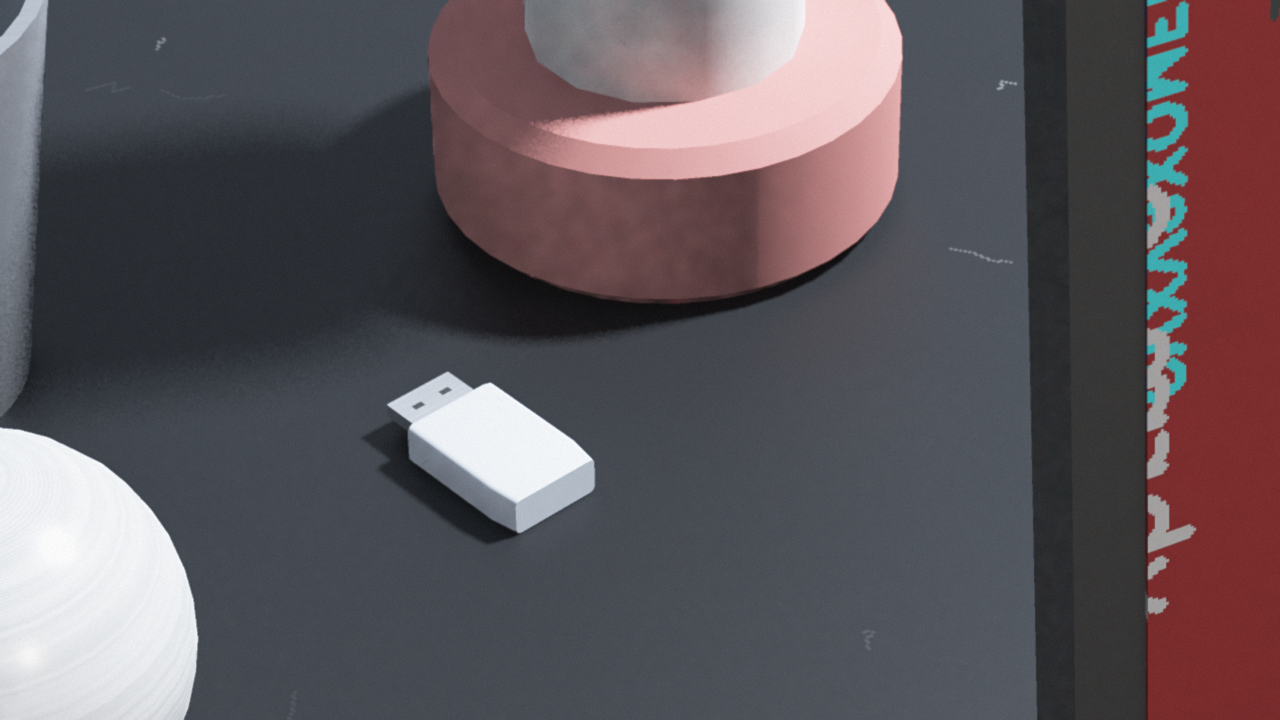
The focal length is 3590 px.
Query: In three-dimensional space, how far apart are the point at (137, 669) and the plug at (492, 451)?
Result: The distance separating the point at (137, 669) and the plug at (492, 451) is roughly 4.4 in.
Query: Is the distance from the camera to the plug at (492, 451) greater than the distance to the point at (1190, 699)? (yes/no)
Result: Yes
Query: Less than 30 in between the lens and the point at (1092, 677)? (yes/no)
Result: Yes
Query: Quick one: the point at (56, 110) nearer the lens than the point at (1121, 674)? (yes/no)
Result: No
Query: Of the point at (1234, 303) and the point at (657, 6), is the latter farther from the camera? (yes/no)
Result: Yes
